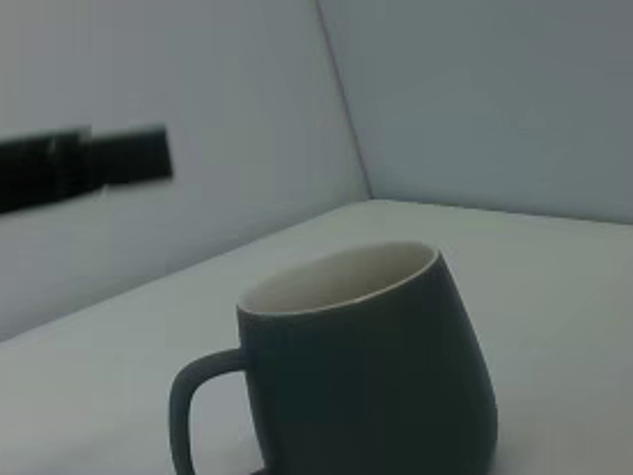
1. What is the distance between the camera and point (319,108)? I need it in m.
~1.033 m
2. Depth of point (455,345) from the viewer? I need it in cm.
~51.6 cm
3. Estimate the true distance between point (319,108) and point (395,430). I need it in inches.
~21.9 in
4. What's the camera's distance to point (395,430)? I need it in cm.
~50.1 cm
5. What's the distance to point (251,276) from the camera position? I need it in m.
~0.914 m
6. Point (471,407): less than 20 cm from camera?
no
